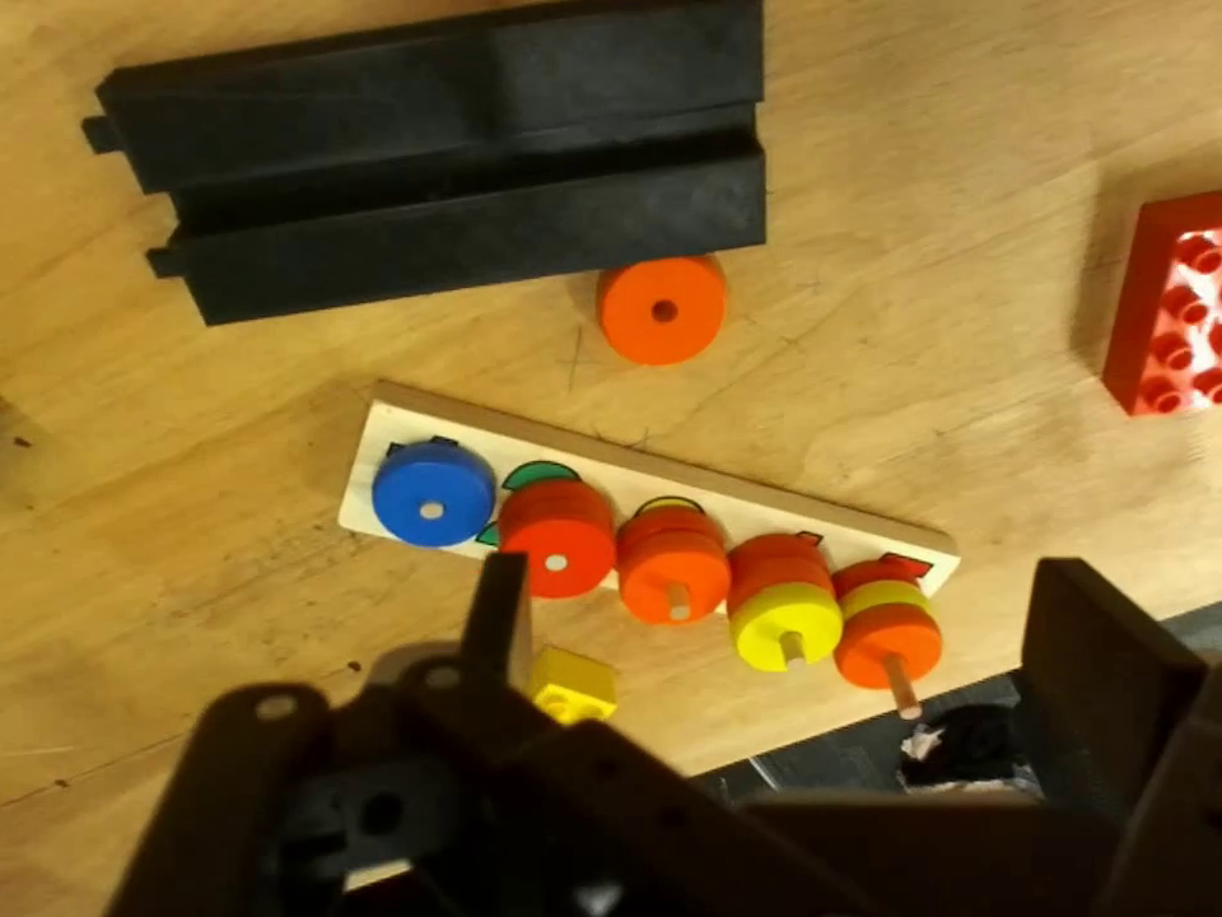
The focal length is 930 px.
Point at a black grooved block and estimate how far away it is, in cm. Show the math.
Location: (451, 142)
Edge pixels: (168, 195), (755, 110)
Size in the image = √((755 - 168)² + (195 - 110)²) = 593 px
Real size ≈ 14.9 cm
Depth = focal length × real size / size in the image = 930 × 14.9 / 593 = 23.4 cm
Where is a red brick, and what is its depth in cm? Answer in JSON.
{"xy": [1202, 305], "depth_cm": 26.1}
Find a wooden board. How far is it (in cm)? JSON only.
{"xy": [621, 475], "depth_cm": 30.0}
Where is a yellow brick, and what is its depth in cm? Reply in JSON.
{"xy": [573, 685], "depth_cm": 35.8}
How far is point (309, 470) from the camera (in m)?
0.30
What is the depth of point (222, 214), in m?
0.24
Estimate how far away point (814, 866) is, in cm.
7.6
